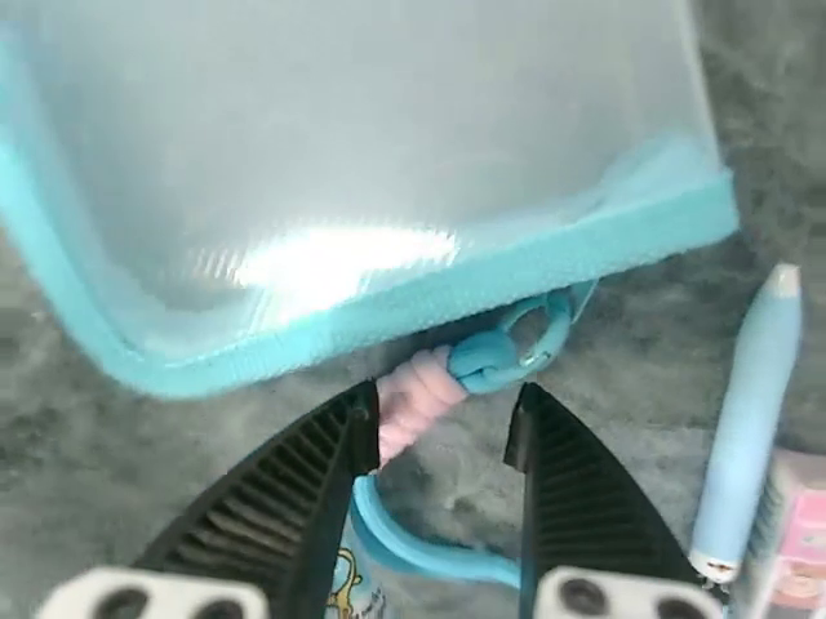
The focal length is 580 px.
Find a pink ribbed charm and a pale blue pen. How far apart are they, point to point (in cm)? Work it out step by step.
Pink ribbed charm: pixel (420, 390), depth ≈ 13.1 cm
Pale blue pen: pixel (769, 332), depth ≈ 12.0 cm
Gap across the image ≈ 7.3 cm
Depth gap = 13.1 - 12.0 = 1.1 cm
Distance = sqrt(gap across the image^2 + depth gap^2) = sqrt(7.3^2 + 1.1^2) = 7.4 cm
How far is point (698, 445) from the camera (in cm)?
13.7
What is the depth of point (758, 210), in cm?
12.0
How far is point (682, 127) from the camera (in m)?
0.117
